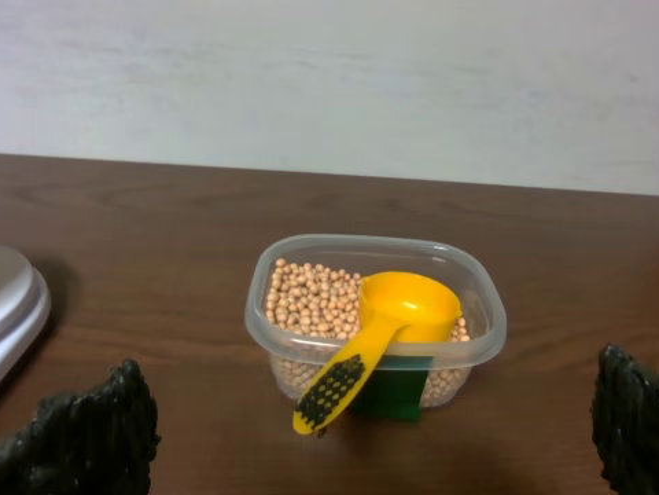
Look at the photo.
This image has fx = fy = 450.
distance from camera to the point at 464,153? 0.605 metres
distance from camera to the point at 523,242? 0.496 metres
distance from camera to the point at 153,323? 0.353 metres
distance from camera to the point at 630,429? 0.072 metres
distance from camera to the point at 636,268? 0.464 metres
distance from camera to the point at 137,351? 0.329 metres
